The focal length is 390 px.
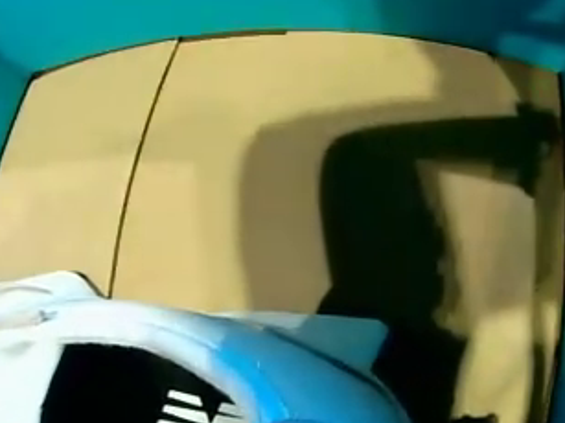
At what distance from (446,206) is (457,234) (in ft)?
0.04

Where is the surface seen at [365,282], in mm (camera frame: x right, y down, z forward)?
(33, 29, 153)

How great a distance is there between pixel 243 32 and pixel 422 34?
97 millimetres

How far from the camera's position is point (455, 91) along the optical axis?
0.563 feet

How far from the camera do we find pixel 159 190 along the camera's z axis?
189mm

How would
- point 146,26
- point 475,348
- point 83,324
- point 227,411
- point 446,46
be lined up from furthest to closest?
point 146,26 > point 446,46 > point 475,348 > point 227,411 > point 83,324

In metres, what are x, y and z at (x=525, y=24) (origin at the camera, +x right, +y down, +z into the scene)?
(0.105, -0.099, 0.146)

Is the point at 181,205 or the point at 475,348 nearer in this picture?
the point at 475,348

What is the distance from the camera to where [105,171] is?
0.664 feet

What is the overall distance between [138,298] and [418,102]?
0.525 ft

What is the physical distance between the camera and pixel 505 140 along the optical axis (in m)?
0.16

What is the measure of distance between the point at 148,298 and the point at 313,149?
10.2 cm

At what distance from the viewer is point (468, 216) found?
152mm

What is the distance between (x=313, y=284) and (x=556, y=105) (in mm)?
152

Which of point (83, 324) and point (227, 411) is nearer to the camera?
point (83, 324)

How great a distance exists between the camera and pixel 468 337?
137mm

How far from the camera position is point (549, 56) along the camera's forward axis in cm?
15.7

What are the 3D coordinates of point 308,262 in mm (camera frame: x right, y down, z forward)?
(11, 21, 161)

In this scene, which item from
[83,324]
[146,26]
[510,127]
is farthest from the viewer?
[146,26]

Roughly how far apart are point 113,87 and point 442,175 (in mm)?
199

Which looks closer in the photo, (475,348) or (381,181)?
(475,348)

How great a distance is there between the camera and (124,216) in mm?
191

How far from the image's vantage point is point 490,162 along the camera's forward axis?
15.7 cm
